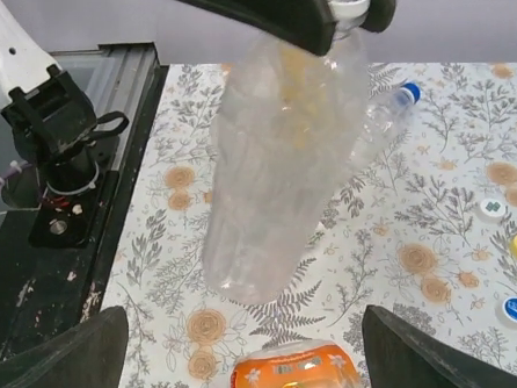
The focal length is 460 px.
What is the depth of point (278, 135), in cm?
19.2
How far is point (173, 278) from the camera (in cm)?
49.4
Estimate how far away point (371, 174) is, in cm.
57.0
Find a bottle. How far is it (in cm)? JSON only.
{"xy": [286, 126], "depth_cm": 18.8}
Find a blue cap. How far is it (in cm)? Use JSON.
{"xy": [409, 87], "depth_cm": 59.7}
